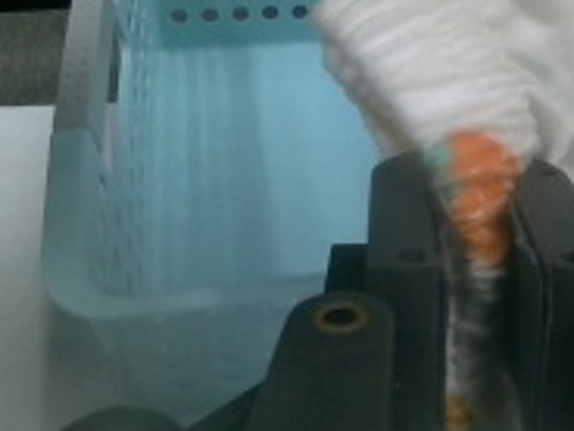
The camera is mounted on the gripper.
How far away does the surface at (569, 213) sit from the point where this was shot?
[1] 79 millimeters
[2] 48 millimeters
1

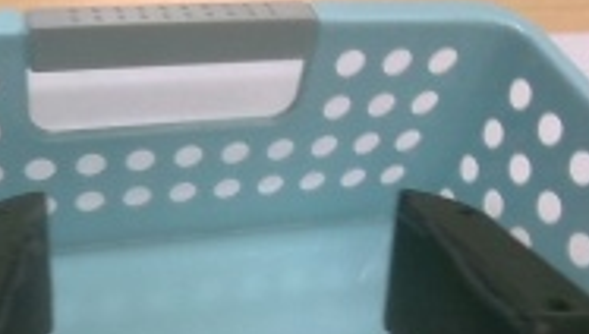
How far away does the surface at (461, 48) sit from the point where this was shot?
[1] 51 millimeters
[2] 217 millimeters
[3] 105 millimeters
2

